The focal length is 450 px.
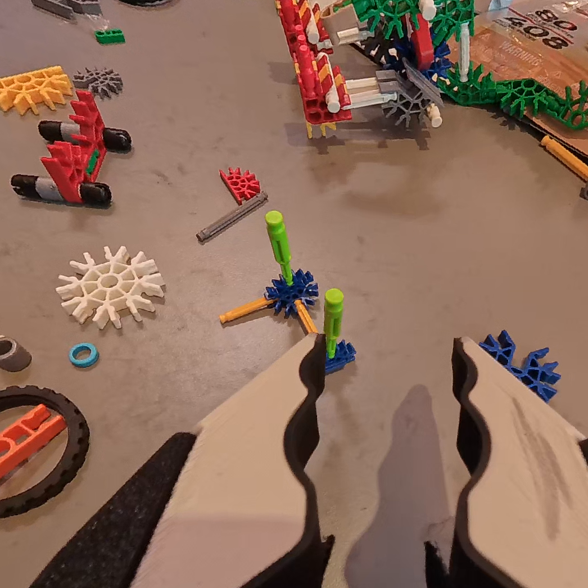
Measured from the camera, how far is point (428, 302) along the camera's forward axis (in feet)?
0.668

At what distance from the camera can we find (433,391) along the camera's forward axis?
0.575ft

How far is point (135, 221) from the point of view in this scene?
0.238 meters

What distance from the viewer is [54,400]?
176 millimetres

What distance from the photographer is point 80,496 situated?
6.27 inches

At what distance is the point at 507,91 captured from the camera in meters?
0.277

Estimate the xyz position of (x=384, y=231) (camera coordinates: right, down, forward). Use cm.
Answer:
(4.7, -2.9, 23.1)

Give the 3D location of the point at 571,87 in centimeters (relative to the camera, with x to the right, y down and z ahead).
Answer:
(16.8, -12.1, 27.2)

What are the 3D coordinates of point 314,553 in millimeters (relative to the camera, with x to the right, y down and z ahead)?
(3, 41, 66)

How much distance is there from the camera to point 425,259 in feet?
0.719

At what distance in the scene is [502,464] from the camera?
0.246ft

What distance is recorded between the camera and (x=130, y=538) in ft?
0.237
